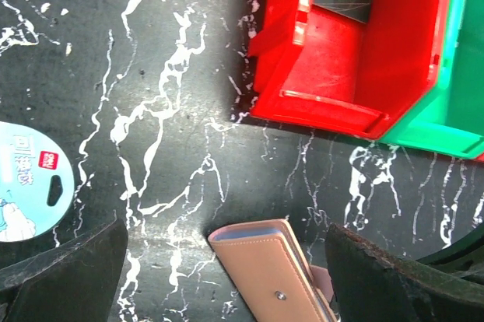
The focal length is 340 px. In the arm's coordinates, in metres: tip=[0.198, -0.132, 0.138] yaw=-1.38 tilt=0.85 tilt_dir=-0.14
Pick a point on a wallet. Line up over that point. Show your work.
Wallet: pixel (283, 285)
Spot straight below the gripper: (170, 198)
Error right in the image: about 0.071 m
Error up in the image: about -0.061 m
Image right, in the arm's axes = (cos(yaw), sin(yaw)) = (cos(-1.38), sin(-1.38)) = (0.190, -0.982)
Image up, in the arm's axes = (-sin(yaw), cos(yaw)) = (0.982, 0.190)
Move = error right * image right + error up * image up = 0.071 * (0.190, -0.982) + (-0.061) * (0.982, 0.190) = (-0.046, -0.081) m
Target = tip + move = (0.198, -0.132) + (-0.046, -0.081) = (0.152, -0.213) m
Distance to move = sqrt((-0.046)^2 + (-0.081)^2) = 0.093 m
Lined up before the move (within 0.02 m)? 0.093 >= 0.02, so no
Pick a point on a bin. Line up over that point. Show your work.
Bin: pixel (345, 73)
Spot straight below the gripper: (170, 198)
Error right in the image: about 0.158 m
Error up in the image: about 0.110 m
Image right, in the arm's axes = (cos(yaw), sin(yaw)) = (cos(-1.38), sin(-1.38)) = (0.190, -0.982)
Image up, in the arm's axes = (-sin(yaw), cos(yaw)) = (0.982, 0.190)
Move = error right * image right + error up * image up = 0.158 * (0.190, -0.982) + 0.110 * (0.982, 0.190) = (0.138, -0.134) m
Target = tip + move = (0.198, -0.132) + (0.138, -0.134) = (0.336, -0.266) m
Distance to move = sqrt(0.138^2 + (-0.134)^2) = 0.192 m
Lined up before the move (within 0.02 m)? 0.192 >= 0.02, so no
